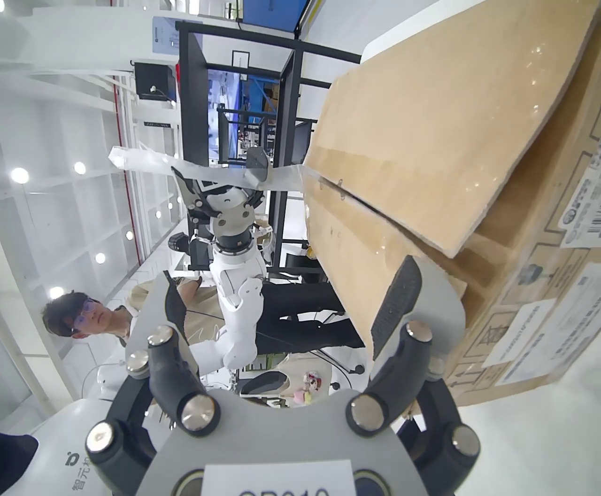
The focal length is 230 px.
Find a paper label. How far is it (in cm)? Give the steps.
Pixel: (312, 477)
Edge pixels: (203, 477), (353, 477)
Size in pixels = 353 − 203 = 150 px
Real size ≈ 3.3 cm
Depth = focal length × real size / size in pixels = 230 × 3.3 / 150 = 5.1 cm
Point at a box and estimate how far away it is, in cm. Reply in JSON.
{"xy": [527, 257], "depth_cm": 9.2}
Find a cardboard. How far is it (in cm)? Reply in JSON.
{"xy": [468, 92], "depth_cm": 9.7}
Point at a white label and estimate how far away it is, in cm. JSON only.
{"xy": [531, 315], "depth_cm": 11.4}
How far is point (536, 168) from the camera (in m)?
0.082
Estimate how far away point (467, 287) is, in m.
0.111
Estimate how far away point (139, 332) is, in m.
0.082
